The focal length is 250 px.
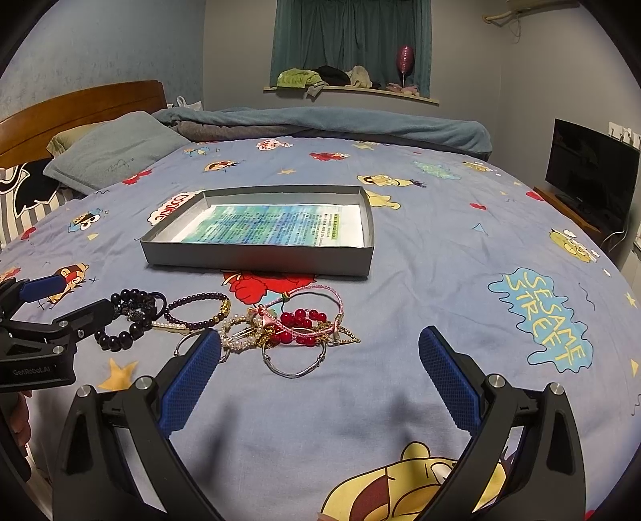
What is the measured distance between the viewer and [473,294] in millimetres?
225

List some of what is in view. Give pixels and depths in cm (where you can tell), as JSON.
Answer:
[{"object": "grey box", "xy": [261, 257], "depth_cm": 25.3}, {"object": "silver bangle", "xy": [297, 363]}, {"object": "black monitor", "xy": [593, 168]}, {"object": "blue cartoon sheet", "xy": [441, 249], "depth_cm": 29.9}]

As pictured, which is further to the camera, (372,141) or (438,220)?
(372,141)

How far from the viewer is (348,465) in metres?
0.105

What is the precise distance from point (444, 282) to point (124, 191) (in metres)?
0.773

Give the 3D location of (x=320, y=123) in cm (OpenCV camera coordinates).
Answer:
(1.3, -65.7, 103.6)

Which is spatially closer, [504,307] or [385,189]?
[504,307]

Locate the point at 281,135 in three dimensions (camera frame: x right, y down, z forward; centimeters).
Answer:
(-17.1, -61.3, 106.7)

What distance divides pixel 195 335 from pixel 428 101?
245.5cm

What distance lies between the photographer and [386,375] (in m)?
0.157

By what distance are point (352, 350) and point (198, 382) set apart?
0.404 feet

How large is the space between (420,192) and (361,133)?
2.321 ft

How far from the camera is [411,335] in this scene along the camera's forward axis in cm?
18.7

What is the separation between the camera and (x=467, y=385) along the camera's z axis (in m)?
0.065

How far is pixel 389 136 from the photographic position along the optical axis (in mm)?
1004

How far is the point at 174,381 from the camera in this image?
6.6 centimetres

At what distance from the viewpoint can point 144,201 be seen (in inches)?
18.46

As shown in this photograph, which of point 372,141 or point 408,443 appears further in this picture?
point 372,141
